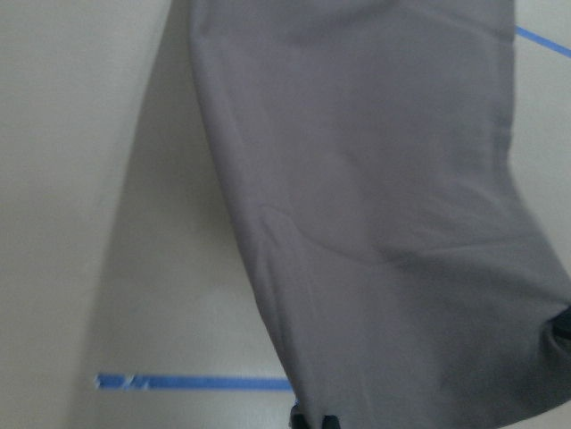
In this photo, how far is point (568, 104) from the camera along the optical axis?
0.516m

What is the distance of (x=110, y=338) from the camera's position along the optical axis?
318 mm

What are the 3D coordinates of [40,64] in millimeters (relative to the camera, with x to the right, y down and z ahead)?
(-187, -116, 315)

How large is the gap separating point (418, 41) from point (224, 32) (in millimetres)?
203

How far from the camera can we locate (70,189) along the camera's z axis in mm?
315

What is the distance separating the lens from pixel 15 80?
308 millimetres

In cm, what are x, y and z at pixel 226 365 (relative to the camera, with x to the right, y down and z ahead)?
(-5.0, 12.4, 34.8)

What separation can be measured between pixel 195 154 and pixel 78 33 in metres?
0.129

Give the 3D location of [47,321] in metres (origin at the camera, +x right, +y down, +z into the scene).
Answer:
(-0.175, 0.077, 0.304)

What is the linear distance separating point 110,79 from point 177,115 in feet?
0.190

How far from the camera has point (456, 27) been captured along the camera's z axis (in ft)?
1.494

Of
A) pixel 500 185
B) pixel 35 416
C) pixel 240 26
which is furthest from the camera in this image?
pixel 500 185

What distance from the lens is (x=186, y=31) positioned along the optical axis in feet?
1.154

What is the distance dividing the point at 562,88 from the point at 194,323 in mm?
517

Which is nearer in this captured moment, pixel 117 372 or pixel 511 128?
pixel 117 372

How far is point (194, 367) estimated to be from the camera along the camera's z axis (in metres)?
0.339

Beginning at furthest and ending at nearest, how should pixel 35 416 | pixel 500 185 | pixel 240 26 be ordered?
pixel 500 185
pixel 240 26
pixel 35 416

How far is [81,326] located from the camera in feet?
1.023

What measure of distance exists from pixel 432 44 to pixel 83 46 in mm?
333

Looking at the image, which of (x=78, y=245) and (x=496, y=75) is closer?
(x=78, y=245)

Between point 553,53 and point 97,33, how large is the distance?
0.523 meters

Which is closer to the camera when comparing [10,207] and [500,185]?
[10,207]

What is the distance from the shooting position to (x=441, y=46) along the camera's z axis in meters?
0.439
